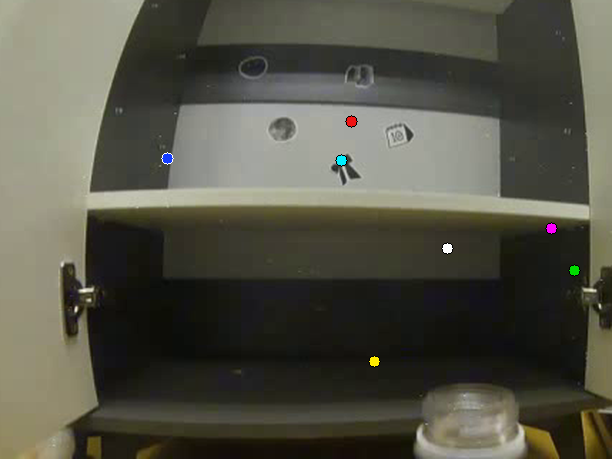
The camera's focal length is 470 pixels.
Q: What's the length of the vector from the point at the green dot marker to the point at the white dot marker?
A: 236 mm
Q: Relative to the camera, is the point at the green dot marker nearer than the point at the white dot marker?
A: yes
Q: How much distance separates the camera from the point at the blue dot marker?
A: 611 mm
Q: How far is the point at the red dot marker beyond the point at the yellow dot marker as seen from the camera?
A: 103 mm
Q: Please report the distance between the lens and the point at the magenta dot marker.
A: 428 mm
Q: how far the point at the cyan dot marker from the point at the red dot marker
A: 69 mm
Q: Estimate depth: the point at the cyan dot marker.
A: 639 mm
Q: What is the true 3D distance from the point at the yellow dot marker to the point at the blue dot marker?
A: 414 mm
